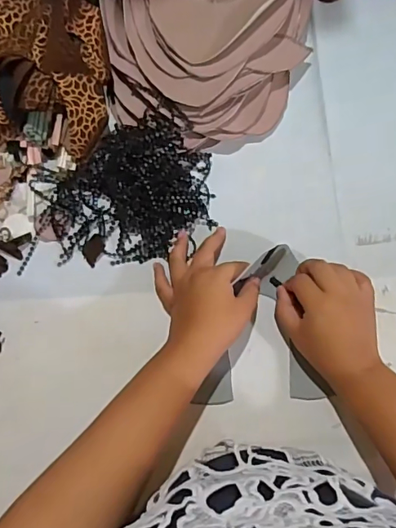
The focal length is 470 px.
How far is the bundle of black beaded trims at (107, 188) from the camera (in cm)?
49.3
